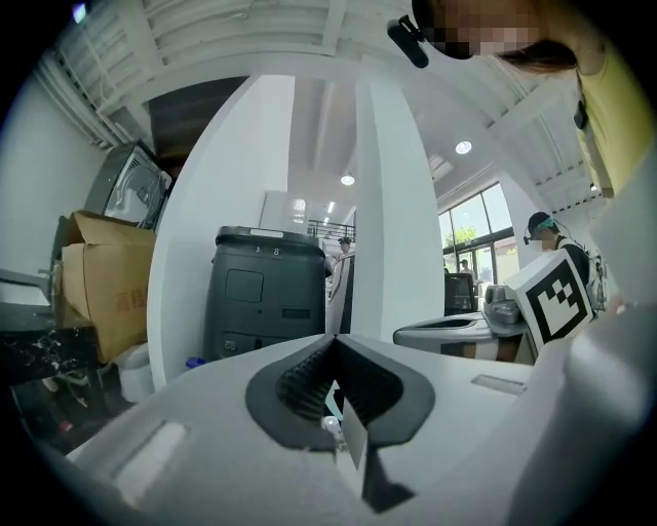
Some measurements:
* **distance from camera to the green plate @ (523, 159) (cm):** not in this picture
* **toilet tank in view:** no
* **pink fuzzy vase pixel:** not found
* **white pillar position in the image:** (395, 204)
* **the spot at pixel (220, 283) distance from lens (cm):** 56
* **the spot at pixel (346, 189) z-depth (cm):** 572
